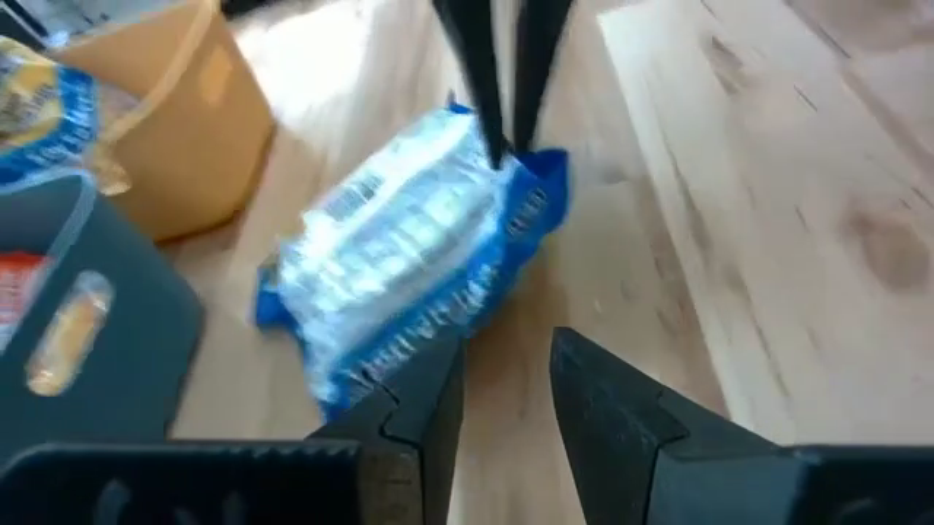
Operator: What left-right shift would put the TCP in line with the blue packet seen at (394, 276)? Answer in cm. Round it. Say it as you would aloud.
Robot: four centimetres to the left
Operator: Please estimate how far the blue packet seen at (394, 276) lies ahead of the gripper tips along its pointing axis. Answer in cm. Round it. Say it as you would aloud.
Robot: six centimetres
